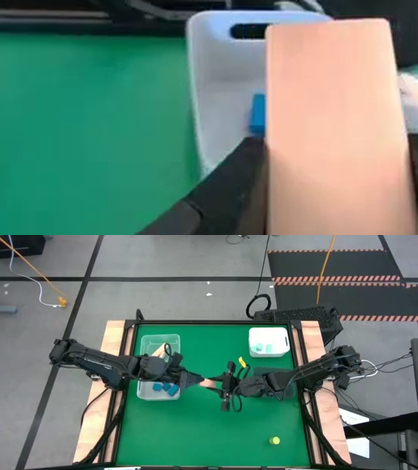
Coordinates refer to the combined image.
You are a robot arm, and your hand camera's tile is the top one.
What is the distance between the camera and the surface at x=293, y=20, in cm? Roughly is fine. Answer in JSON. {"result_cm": 43}
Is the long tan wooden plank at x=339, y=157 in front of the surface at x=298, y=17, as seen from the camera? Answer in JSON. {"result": true}
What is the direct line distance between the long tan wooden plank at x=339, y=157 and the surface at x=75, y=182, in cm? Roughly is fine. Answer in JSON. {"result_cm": 34}
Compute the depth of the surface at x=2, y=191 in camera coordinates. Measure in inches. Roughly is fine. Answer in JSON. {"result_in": 16}
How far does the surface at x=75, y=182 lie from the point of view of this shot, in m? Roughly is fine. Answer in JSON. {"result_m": 0.40}
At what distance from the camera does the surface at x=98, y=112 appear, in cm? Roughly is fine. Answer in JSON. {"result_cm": 46}
